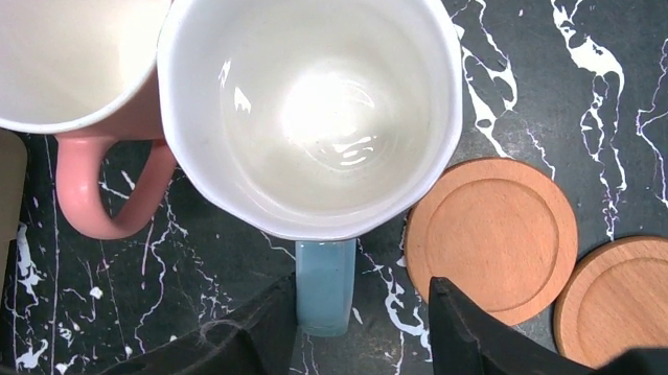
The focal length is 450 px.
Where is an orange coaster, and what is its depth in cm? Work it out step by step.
Position in the image: (492, 228)
Endpoints: (411, 213), (574, 260)
Span in the image = sqrt((574 - 411)^2 + (260 - 213)^2) = 170 px
Physical span: about 8.8 cm
Distance = focal length * physical span / span in the image = 450 * 8.8 / 170 = 23.3 cm
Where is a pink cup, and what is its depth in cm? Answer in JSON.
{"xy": [49, 40], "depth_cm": 16.2}
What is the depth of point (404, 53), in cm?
11.8
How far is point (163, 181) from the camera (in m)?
0.194
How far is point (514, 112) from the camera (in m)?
0.232
